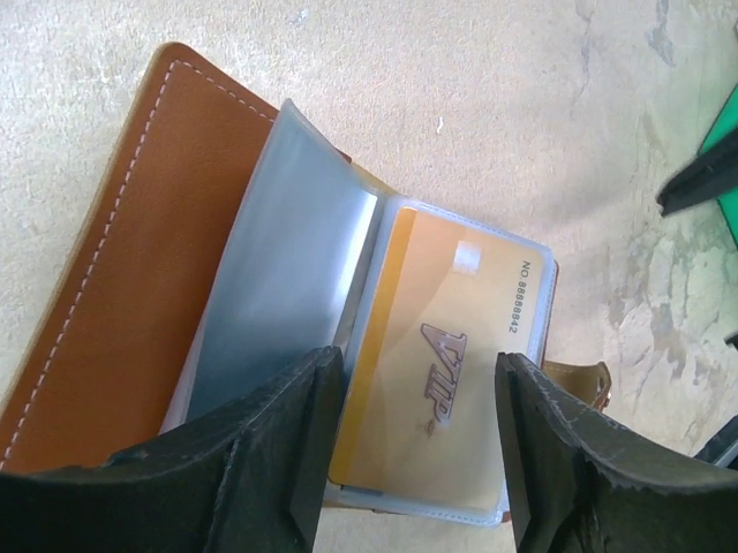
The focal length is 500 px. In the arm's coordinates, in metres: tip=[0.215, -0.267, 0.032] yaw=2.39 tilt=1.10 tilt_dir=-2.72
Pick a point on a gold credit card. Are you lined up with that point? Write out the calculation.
Gold credit card: at (454, 334)
Where the gripper would land if lowered vertically: (411, 360)
Offset right in the image ≈ 0.014 m
Offset up in the image ≈ 0.007 m
Image right, in the arm's axes = (cos(yaw), sin(yaw)) = (cos(2.39), sin(2.39)) = (-0.731, 0.683)
Image up, in the arm's axes = (-sin(yaw), cos(yaw)) = (-0.683, -0.731)
Move = offset right × image right + offset up × image up = 0.014 × (-0.731, 0.683) + 0.007 × (-0.683, -0.731) = (-0.015, 0.004) m
Target = tip + move = (0.215, -0.267) + (-0.015, 0.004) = (0.200, -0.263) m
Length of the move = √((-0.015)² + 0.004²) = 0.016 m
Lined up (within 0.02 m)? 0.016 < 0.02, so yes
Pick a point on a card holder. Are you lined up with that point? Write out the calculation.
Card holder: at (97, 288)
Where the gripper would land if lowered vertically: (411, 360)
Offset right in the image ≈ -0.080 m
Offset up in the image ≈ 0.017 m
Image right, in the arm's axes = (cos(yaw), sin(yaw)) = (cos(2.39), sin(2.39)) = (-0.731, 0.683)
Image up, in the arm's axes = (-sin(yaw), cos(yaw)) = (-0.683, -0.731)
Move = offset right × image right + offset up × image up = -0.080 × (-0.731, 0.683) + 0.017 × (-0.683, -0.731) = (0.047, -0.067) m
Target = tip + move = (0.215, -0.267) + (0.047, -0.067) = (0.262, -0.334) m
Length of the move = √(0.047² + (-0.067)²) = 0.082 m
Lined up (within 0.02 m)? 0.082 ≥ 0.02, so no
